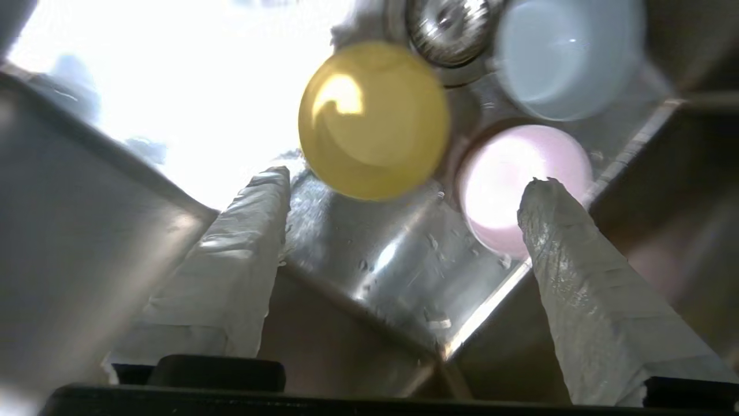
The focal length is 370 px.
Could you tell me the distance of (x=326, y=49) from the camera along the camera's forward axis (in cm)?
34.4

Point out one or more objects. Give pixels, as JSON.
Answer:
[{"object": "yellow bowl", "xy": [374, 118]}]
